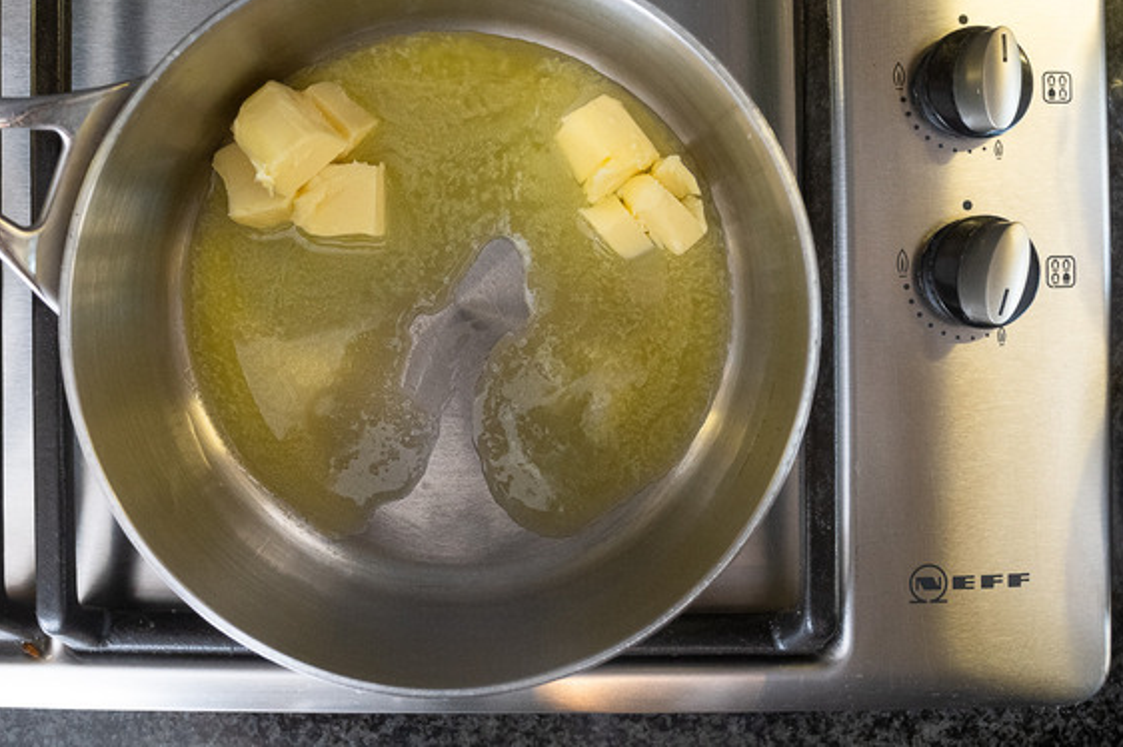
depth reading for the neff logo:
40.4 centimetres.
the butter cube at (284,138) distance to camera:
40.9 centimetres.
pixel (1066,442) z-depth:
40.3 centimetres.
the stove control knob at (980,270) camera range:
37.2 centimetres.
camera depth of pixel (478,334):
43.8 centimetres.
pixel (482,482) distance from viewpoint:
44.2 centimetres.
depth to pixel (1080,212):
39.9 centimetres.
